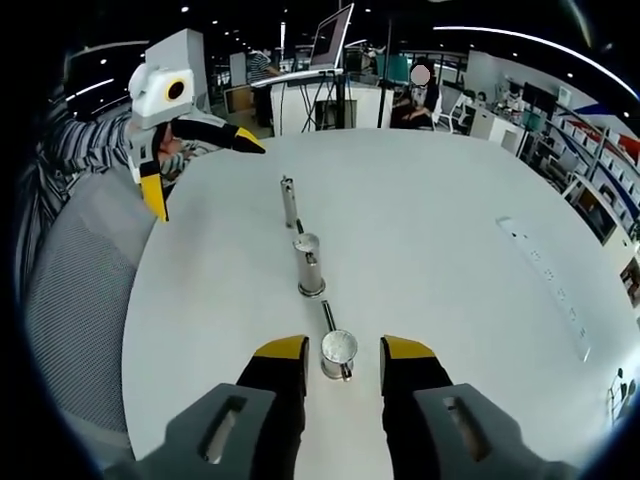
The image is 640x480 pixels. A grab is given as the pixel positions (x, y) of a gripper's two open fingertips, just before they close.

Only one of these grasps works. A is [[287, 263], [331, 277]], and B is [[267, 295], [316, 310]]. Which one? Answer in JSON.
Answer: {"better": "A", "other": "misses"}

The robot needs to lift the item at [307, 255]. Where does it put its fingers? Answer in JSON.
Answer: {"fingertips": [[294, 287], [321, 250]]}

